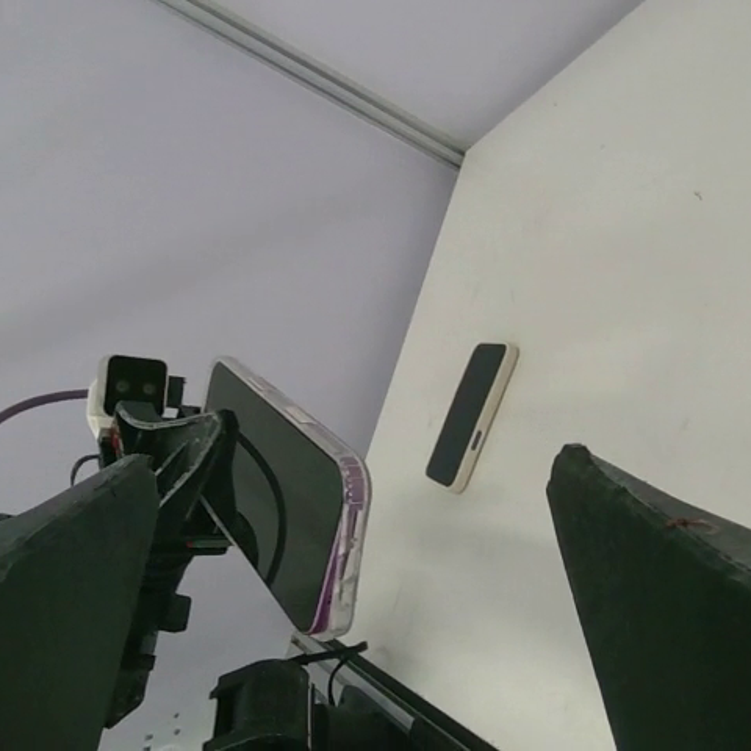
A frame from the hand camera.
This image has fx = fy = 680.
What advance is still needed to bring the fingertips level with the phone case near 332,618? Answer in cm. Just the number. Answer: 0.6
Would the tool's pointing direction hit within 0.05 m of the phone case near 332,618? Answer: no
